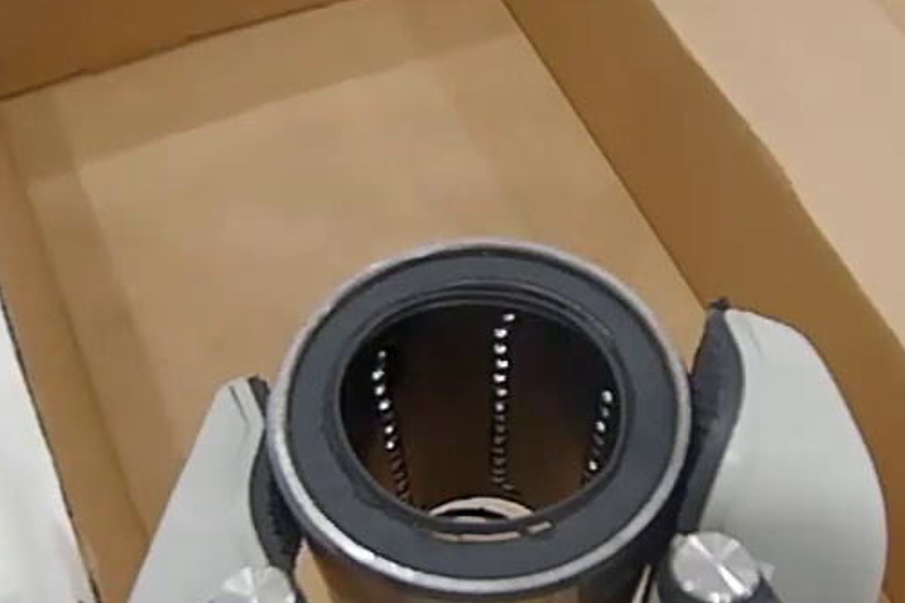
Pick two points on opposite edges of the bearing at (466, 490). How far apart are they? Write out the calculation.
Real span ≈ 5.1 cm
Edges: (318, 560), (689, 386)
Span in the image = √((689 - 318)² + (560 - 386)²) = 410 px
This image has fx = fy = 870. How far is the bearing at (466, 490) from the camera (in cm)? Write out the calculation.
Depth = focal length × real span / span in the image = 870 × 5.1 / 410 = 10.8 cm
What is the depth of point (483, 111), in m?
0.334
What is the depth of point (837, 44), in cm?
34.3
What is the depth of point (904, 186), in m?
0.292
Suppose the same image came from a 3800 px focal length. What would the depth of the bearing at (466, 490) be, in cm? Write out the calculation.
Depth = focal length × real span / span in the image = 3800 × 5.1 / 410 = 47.3 cm
